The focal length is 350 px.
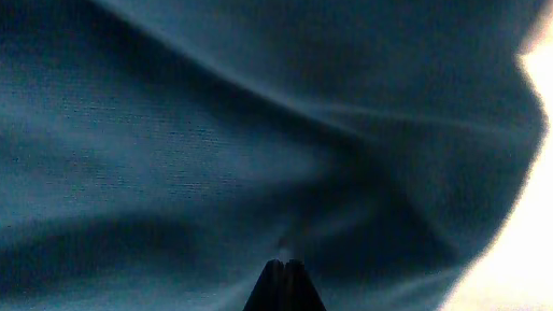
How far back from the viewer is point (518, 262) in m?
0.25

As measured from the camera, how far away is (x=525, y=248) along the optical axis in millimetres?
244

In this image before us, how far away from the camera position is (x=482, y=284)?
0.26m

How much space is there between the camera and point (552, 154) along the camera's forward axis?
208 millimetres

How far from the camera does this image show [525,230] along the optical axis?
0.24m

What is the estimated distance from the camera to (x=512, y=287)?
0.26m

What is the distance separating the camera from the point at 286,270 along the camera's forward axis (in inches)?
3.37

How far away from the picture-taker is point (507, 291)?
26.5 cm

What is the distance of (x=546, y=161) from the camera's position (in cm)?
21.0
